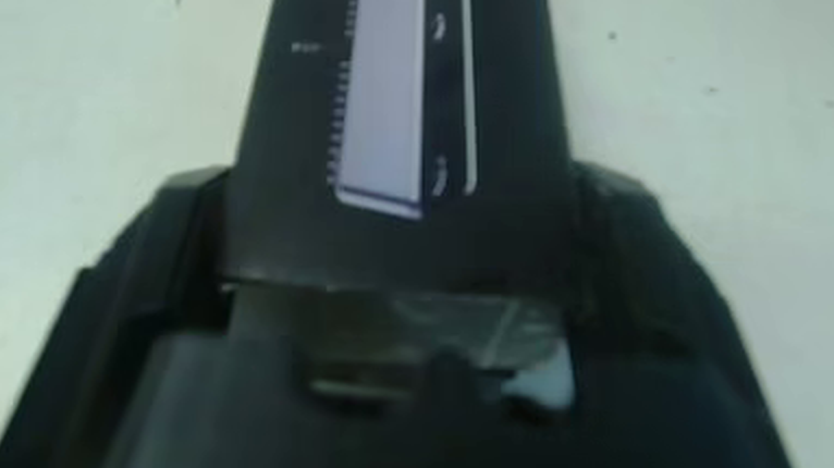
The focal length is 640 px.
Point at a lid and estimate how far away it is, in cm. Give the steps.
Location: (399, 79)
Edges: (256, 76), (559, 93)
Span in pixels = sqrt((559 - 256)^2 + (93 - 76)^2) = 303 px
Actual span ≈ 5.5 cm
Depth = focal length * actual span / span in pixels = 640 * 5.5 / 303 = 11.6 cm
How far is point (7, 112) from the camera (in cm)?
15.8
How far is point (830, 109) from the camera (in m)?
0.194
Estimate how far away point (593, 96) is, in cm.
18.4
